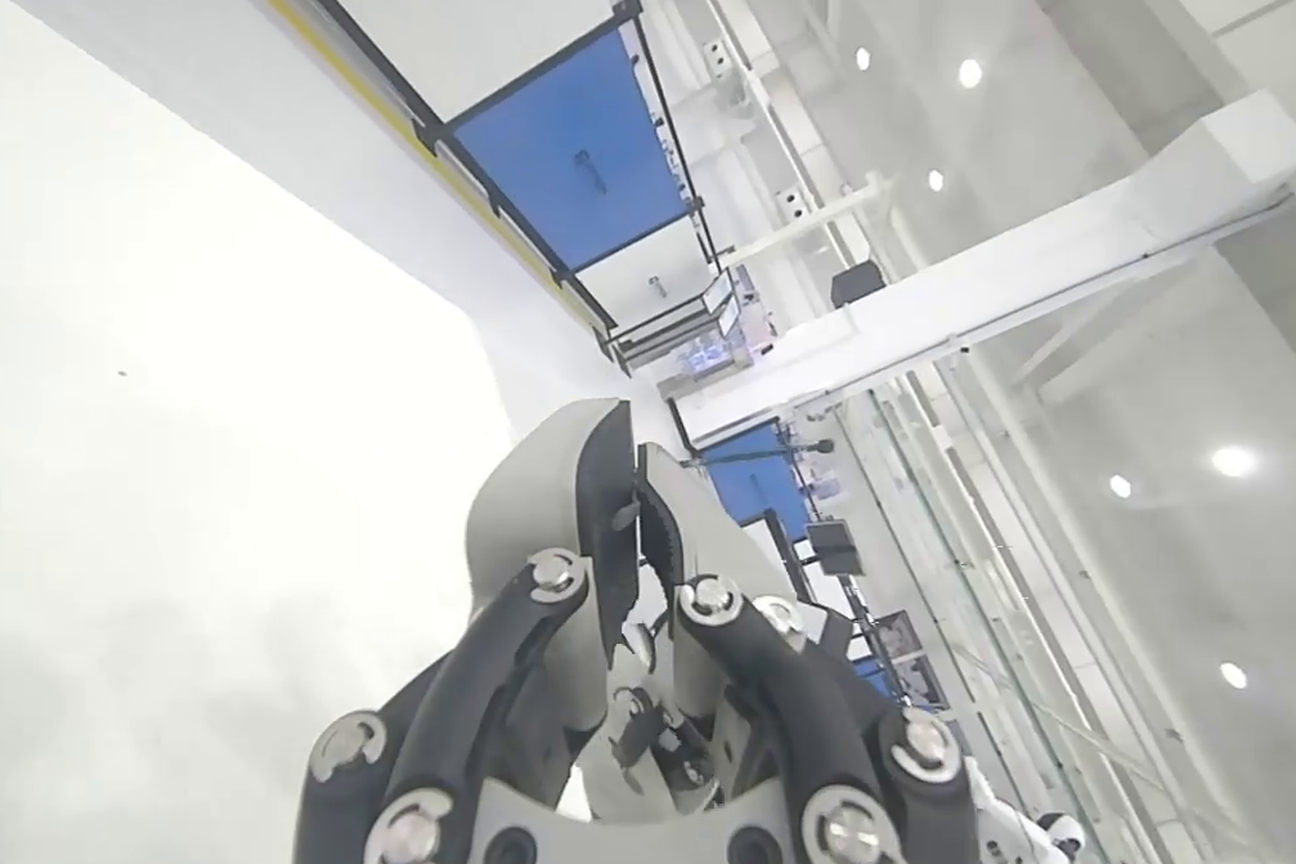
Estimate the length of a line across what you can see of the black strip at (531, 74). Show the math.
Actual span ≈ 92.4 cm
Edge pixels: (441, 135), (639, 3)
Apparent span = √((639 − 441)² + (135 − 3)²) = 238 px
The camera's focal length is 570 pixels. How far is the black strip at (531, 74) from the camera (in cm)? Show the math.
Distance from the camera = focal length × actual span / apparent span = 570 × 92.4 / 238 = 221.3 cm
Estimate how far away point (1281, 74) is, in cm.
219.1
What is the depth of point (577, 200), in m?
2.869
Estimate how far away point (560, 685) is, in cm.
8.9
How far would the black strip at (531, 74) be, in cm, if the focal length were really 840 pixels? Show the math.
Distance from the camera = focal length × actual span / apparent span = 840 × 92.4 / 238 = 326.1 cm
